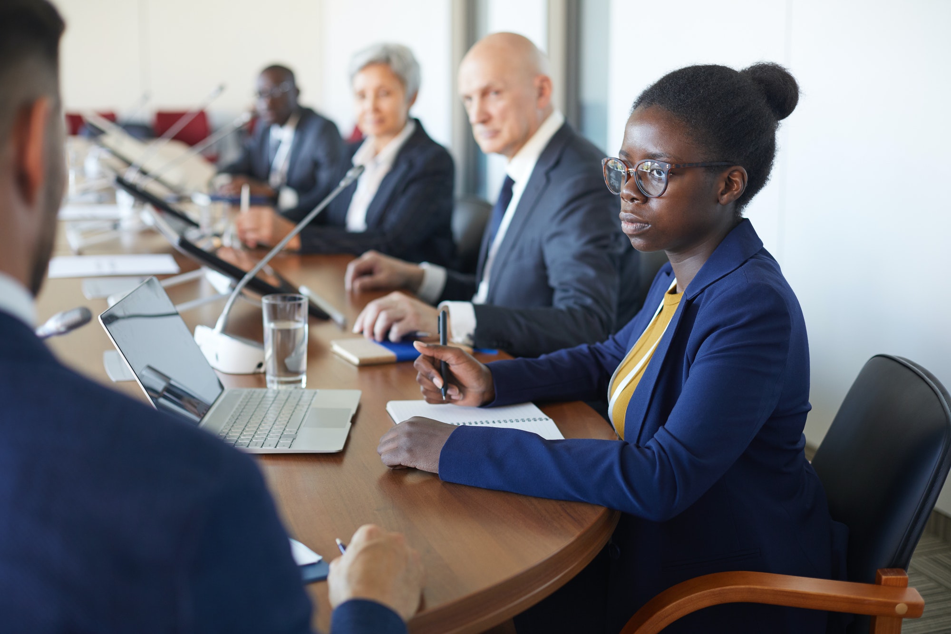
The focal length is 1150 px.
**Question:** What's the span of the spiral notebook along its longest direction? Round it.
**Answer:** Approximately 0.2m.

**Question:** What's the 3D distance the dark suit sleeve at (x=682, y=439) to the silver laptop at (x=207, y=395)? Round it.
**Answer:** Approximately 0.6m.

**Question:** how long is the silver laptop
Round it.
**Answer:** Approximately 0.4m.

